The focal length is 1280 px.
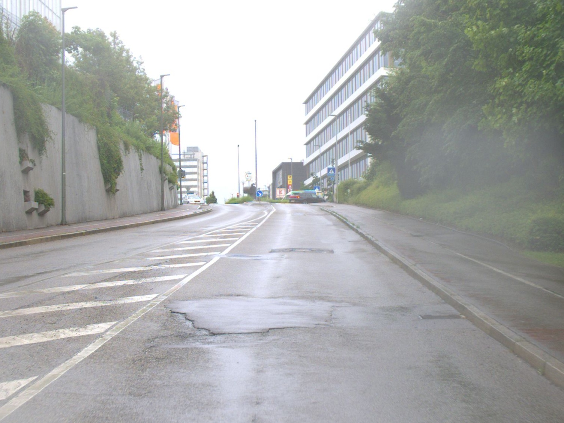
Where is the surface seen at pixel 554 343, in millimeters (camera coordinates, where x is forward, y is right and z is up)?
(11690, 2467, -1185)

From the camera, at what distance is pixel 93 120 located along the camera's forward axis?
5387cm

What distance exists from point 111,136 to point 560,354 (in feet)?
154

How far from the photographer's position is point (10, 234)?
35785 millimetres

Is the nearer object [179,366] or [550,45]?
[179,366]

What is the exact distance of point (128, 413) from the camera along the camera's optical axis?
28.2 ft

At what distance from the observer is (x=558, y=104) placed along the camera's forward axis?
3067 centimetres

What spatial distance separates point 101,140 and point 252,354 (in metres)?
44.1

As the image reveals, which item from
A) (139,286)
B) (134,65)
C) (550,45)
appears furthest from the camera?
(134,65)

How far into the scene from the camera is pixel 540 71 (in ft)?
102

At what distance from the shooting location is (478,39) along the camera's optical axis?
3547cm

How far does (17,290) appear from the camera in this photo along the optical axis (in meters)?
18.2

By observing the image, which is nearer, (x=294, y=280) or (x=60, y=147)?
(x=294, y=280)

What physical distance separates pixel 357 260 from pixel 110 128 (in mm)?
32346

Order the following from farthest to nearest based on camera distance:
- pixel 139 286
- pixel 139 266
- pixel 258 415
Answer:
pixel 139 266 → pixel 139 286 → pixel 258 415

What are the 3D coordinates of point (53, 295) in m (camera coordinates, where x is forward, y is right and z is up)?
(17.58, -3.14, -1.14)

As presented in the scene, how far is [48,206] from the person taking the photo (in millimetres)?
44668

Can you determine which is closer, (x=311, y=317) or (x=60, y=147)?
(x=311, y=317)

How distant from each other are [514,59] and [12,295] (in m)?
17.9

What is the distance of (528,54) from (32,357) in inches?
920

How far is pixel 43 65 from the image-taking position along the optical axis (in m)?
50.4

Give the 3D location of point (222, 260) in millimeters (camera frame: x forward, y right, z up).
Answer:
(25878, -1191, -981)

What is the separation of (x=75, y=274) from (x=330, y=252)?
850 centimetres
